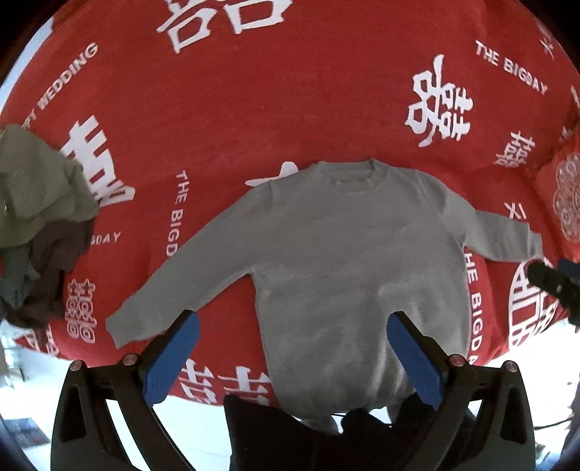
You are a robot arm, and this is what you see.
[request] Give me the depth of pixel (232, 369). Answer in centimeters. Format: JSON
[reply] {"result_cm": 35.5}
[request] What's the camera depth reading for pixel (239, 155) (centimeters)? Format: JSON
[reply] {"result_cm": 43.7}
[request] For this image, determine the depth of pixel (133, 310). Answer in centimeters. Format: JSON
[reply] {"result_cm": 40.2}
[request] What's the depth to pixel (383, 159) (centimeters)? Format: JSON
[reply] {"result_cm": 45.3}
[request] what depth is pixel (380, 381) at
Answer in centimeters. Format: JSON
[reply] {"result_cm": 31.6}
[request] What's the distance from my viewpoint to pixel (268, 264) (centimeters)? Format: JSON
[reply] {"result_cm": 39.0}
